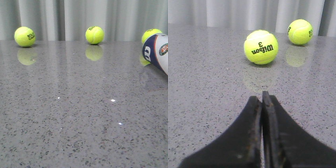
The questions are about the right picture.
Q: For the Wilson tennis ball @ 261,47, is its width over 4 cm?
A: yes
